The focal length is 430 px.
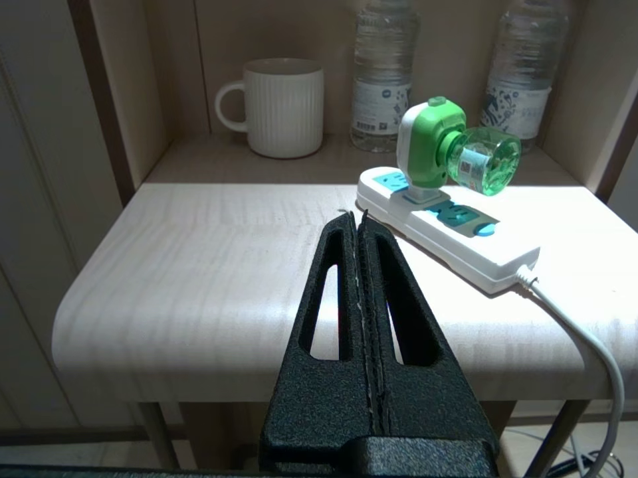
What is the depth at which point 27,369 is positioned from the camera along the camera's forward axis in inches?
33.51

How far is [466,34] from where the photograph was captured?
51.5 cm

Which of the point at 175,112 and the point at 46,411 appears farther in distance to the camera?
the point at 46,411

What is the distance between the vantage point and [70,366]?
0.950ft

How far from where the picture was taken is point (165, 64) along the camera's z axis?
1.687 ft

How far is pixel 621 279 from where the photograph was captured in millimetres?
324

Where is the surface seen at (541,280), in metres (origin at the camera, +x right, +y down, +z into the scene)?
(0.167, 0.031, 0.324)

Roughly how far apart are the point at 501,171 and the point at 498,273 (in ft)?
0.234

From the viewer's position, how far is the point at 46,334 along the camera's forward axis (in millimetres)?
785

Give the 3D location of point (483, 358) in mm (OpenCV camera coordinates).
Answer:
(112, 81, 293)

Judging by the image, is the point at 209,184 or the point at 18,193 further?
the point at 18,193

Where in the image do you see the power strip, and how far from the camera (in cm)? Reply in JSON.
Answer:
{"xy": [456, 232], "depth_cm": 32.6}

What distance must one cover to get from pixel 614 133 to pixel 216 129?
44.7 cm

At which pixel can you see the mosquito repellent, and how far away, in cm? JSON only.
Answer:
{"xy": [446, 149], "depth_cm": 32.1}

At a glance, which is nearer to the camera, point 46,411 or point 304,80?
point 304,80

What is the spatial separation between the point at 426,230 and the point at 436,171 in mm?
47

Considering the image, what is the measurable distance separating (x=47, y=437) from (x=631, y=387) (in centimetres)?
117.7

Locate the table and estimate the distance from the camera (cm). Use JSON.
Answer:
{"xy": [210, 279], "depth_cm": 32.4}

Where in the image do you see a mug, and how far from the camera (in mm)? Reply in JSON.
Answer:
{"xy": [281, 106], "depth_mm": 473}

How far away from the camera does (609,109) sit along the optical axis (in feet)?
1.374

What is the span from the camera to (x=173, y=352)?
291 millimetres
